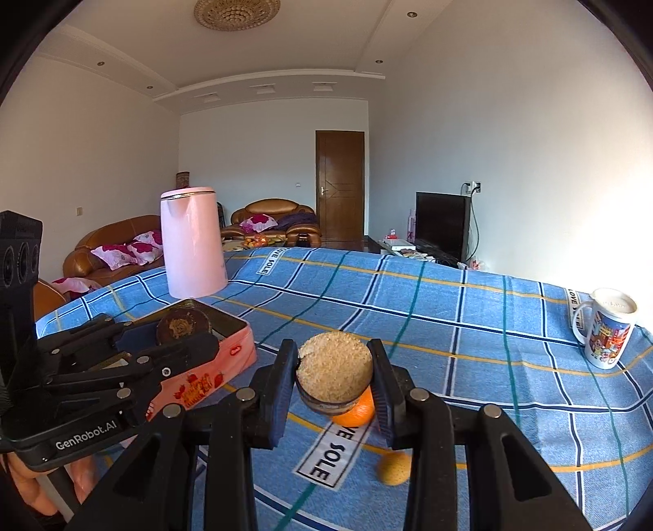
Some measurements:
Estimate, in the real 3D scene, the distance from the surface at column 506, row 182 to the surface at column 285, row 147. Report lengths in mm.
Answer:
about 3718 millimetres
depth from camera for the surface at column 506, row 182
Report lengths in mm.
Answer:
about 1134 millimetres
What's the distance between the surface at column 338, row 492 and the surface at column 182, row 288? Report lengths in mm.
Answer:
about 452 millimetres
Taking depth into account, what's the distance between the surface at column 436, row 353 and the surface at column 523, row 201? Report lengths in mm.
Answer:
about 1303 millimetres
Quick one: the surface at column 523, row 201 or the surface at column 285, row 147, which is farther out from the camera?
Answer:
the surface at column 285, row 147
